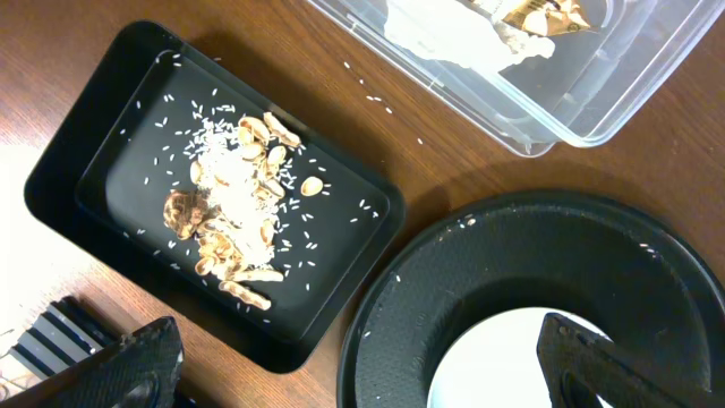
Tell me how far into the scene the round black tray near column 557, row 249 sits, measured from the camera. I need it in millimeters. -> 335 millimetres.
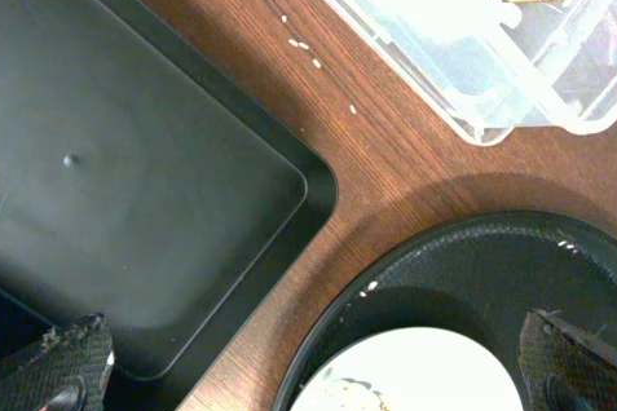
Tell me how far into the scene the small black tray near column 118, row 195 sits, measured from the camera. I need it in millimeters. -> 253 millimetres.
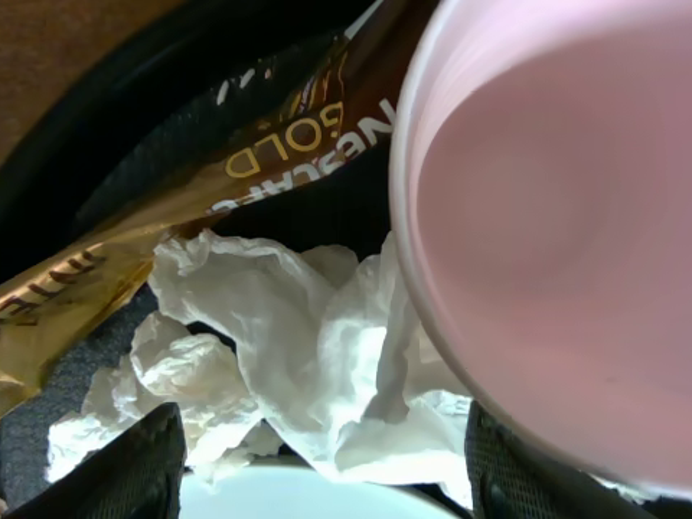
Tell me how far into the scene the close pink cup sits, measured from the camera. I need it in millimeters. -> 122 millimetres.
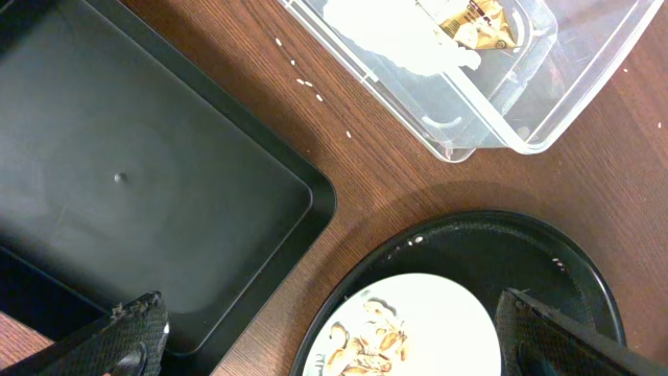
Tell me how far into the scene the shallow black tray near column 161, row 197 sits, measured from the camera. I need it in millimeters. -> 253 millimetres.
